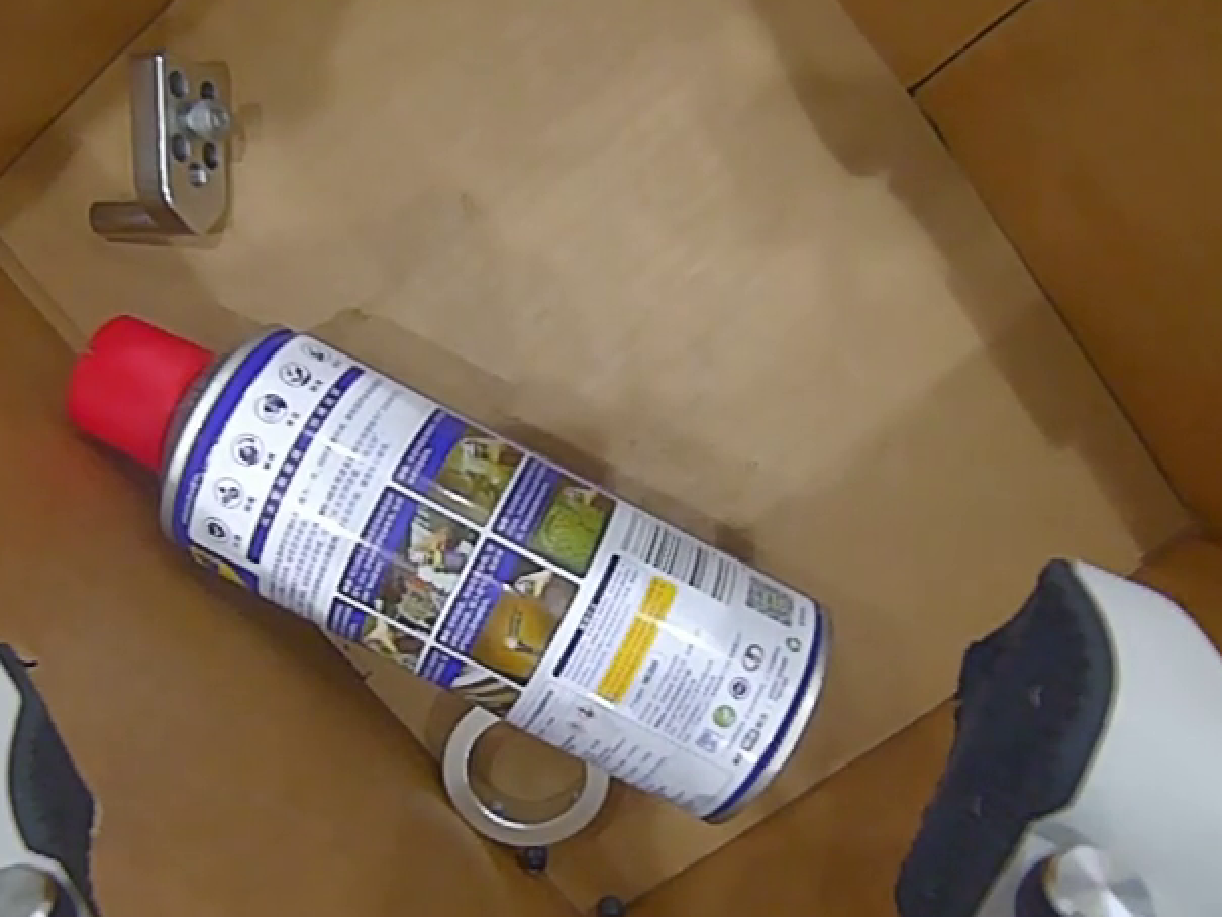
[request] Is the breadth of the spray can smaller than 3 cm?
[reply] nope
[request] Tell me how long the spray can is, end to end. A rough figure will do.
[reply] 19 cm
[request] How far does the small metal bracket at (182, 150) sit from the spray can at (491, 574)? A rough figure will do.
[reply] 14 cm
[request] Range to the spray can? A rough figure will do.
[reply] 22 cm
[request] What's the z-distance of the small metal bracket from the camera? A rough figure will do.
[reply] 24 cm
